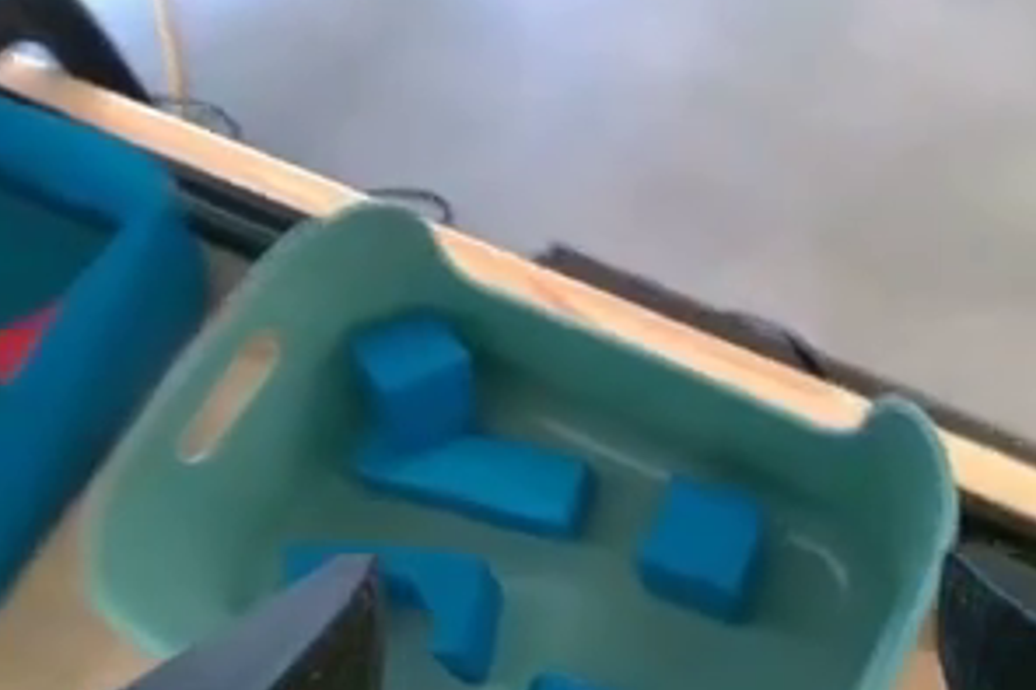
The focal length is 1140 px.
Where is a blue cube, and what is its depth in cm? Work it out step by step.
Location: (705, 537)
Endpoints: (688, 605), (715, 489)
Apparent size = sqrt((715 - 688)**2 + (605 - 489)**2) = 119 px
True size ~ 3.5 cm
Distance = focal length * true size / apparent size = 1140 * 3.5 / 119 = 33.5 cm
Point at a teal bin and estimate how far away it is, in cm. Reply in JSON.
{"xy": [222, 488], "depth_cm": 34.7}
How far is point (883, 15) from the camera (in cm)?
162.1
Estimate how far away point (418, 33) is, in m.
1.747
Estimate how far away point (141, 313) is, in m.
0.391
